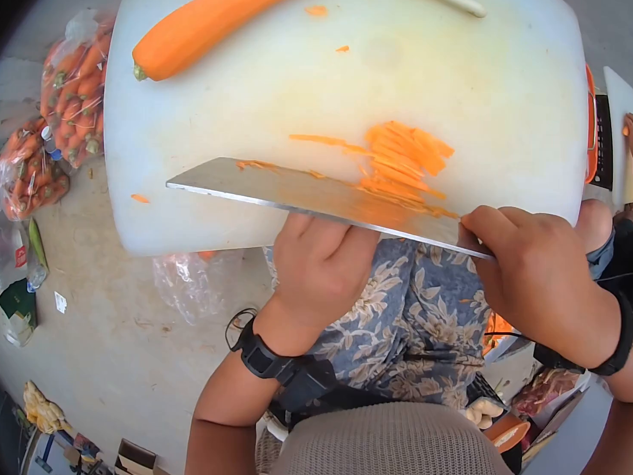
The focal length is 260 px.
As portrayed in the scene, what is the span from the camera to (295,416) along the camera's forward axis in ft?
1.04

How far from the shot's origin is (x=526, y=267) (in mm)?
105

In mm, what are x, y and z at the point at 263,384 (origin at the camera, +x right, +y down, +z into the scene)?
(-59, 149, 238)

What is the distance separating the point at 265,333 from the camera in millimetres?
224

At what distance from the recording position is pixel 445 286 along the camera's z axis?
0.950 feet

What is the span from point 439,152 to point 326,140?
93mm

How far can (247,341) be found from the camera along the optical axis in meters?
0.23

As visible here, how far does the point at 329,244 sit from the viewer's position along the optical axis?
16.4cm

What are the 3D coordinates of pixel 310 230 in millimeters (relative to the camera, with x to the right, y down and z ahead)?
(-4, -4, 168)

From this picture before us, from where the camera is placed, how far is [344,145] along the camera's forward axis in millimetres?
193

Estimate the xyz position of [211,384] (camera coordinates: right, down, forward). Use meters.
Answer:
(-0.125, 0.162, 0.249)

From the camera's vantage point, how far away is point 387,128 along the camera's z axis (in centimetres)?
18.4

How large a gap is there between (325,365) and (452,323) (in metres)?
0.18

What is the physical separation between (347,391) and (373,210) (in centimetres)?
24.0

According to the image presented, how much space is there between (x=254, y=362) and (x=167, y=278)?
0.32 meters

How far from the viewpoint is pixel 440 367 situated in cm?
29.9
